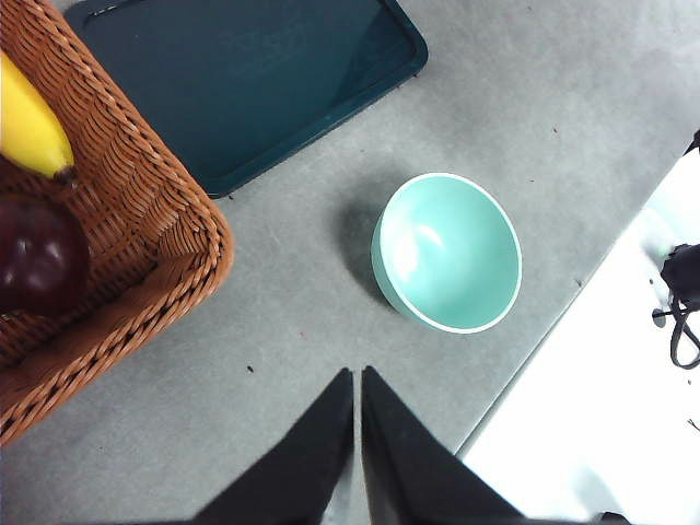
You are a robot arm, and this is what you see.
Measured from the camera, the banana at (x=27, y=121) is 10.7 inches away.
Straight-line distance, the dark tray at (x=246, y=77) to the plum at (x=41, y=255): 8.3 inches.
Of pixel (x=333, y=62) and the plum at (x=41, y=255), the more distant from the viewpoint is pixel (x=333, y=62).
Compared with the wicker basket at (x=143, y=219), the dark tray at (x=246, y=77) is farther from the lens by 2.9 inches.
Along the camera's viewing axis, pixel (x=453, y=31) is 19.5 inches out.
The straight-line distance between the banana at (x=27, y=121) and the wicker basket at (x=143, y=219) is 3.1 inches.
Pixel (x=524, y=491) has a depth from the camera of 15.6 inches.
The actual distance between pixel (x=348, y=24) and pixel (x=524, y=491) is close to 16.5 inches.
